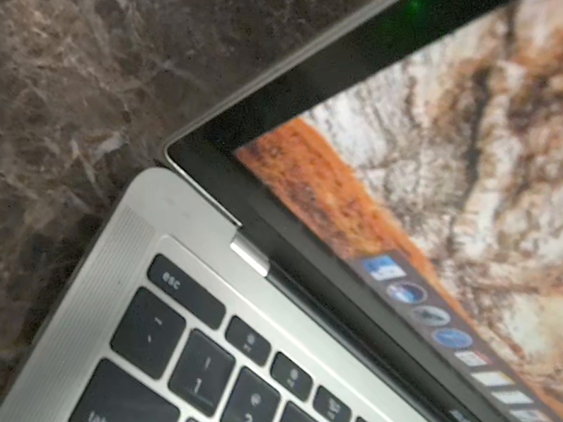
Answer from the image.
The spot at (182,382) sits 124mm from the camera.
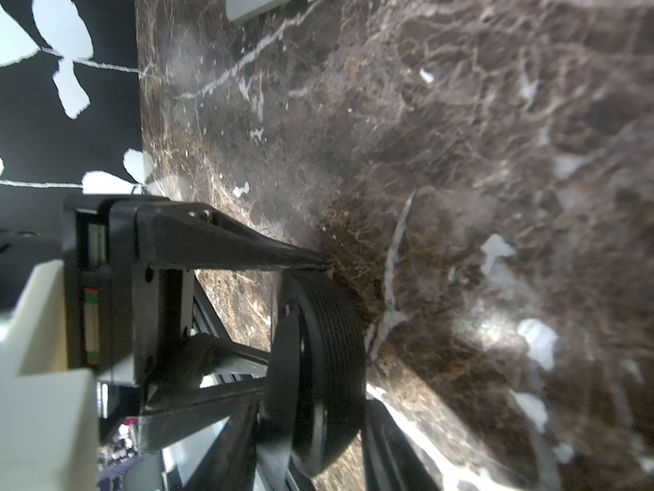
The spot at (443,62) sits 93mm from the camera.
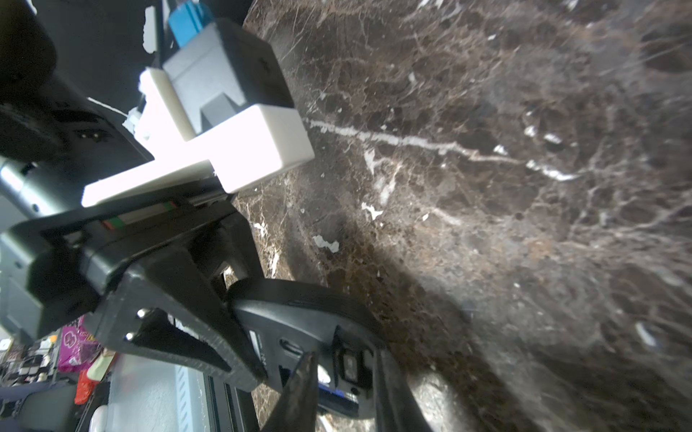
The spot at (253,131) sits 81mm from the camera.
